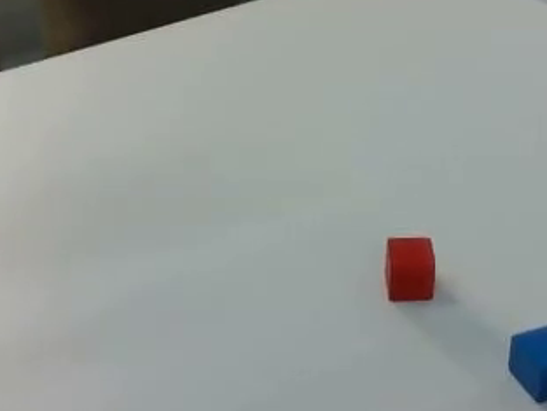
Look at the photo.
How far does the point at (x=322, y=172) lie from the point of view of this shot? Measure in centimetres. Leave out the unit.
80.7
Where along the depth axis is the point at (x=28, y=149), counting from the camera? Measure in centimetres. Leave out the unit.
83.8
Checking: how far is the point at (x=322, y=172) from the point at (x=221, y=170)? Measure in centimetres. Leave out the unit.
7.7
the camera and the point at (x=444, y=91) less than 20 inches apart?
No
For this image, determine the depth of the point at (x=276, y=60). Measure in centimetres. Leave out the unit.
95.7
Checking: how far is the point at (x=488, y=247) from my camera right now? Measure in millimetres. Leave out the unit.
728
